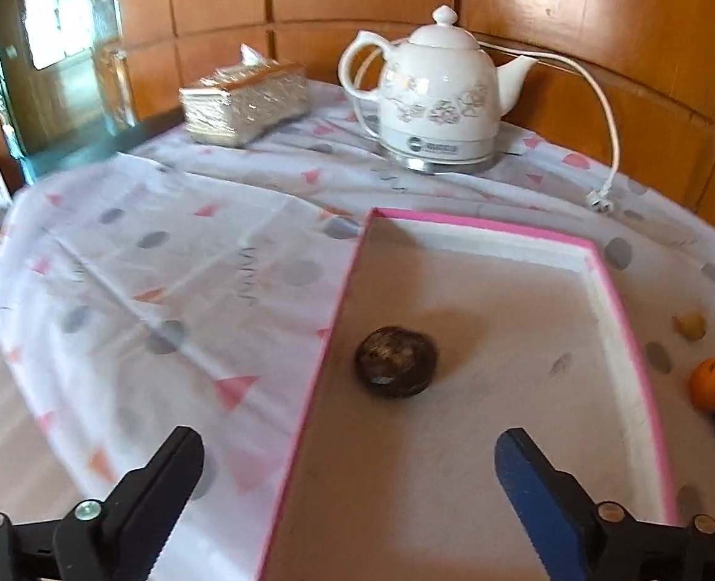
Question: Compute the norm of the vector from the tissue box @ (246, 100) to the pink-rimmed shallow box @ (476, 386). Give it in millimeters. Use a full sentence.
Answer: The tissue box @ (246, 100) and the pink-rimmed shallow box @ (476, 386) are 469 mm apart.

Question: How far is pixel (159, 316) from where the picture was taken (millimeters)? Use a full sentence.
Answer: The photo places pixel (159, 316) at a depth of 251 mm.

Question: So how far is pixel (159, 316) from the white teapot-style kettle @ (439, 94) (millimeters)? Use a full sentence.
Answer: As the crow flies, pixel (159, 316) to the white teapot-style kettle @ (439, 94) is 342 mm.

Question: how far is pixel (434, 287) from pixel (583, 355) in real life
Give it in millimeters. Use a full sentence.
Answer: A straight line from pixel (583, 355) to pixel (434, 287) would be 117 mm long.

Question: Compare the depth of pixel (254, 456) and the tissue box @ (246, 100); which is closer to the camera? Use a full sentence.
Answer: From the camera's viewpoint, the closer of pixel (254, 456) and the tissue box @ (246, 100) is pixel (254, 456).

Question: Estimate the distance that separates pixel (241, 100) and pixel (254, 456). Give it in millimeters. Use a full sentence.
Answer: Pixel (254, 456) lies at a distance from pixel (241, 100) of about 462 mm.

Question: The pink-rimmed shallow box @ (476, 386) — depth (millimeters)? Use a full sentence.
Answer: Measured from the camera, the pink-rimmed shallow box @ (476, 386) is 207 mm away.

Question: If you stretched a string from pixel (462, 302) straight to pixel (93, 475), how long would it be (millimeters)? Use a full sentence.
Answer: From pixel (462, 302) to pixel (93, 475) it is 277 mm.

